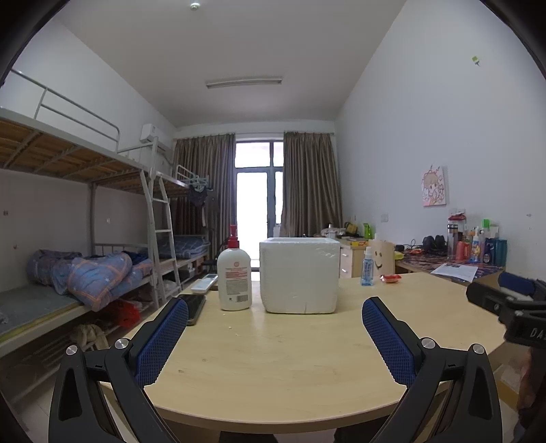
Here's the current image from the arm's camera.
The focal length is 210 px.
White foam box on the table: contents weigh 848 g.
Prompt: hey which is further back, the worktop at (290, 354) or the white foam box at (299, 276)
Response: the white foam box

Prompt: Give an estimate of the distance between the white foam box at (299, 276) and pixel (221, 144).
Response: 4.06 m

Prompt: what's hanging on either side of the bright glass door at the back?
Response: Brownish-grey curtains.

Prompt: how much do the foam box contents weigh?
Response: The foam box contents weigh 848 g.

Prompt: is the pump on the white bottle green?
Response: No, the bottle's pump top is red.

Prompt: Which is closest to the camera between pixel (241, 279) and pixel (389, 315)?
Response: pixel (389, 315)

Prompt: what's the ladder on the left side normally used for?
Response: It's for climbing up to the top bunk.

